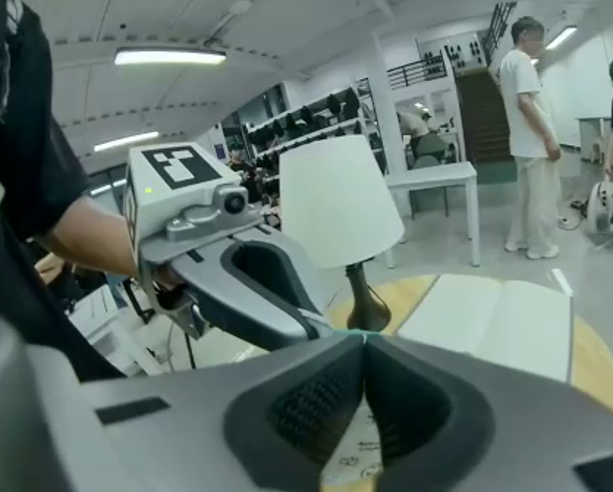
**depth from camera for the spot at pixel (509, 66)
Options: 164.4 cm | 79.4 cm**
79.4 cm

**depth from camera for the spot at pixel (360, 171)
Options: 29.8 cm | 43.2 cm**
29.8 cm

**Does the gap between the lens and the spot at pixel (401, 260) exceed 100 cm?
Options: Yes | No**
Yes

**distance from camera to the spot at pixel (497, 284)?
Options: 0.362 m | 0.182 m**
0.362 m

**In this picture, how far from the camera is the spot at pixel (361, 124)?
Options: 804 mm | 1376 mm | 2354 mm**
2354 mm

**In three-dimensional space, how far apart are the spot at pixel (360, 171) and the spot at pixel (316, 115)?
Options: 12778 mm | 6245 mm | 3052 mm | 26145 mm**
3052 mm

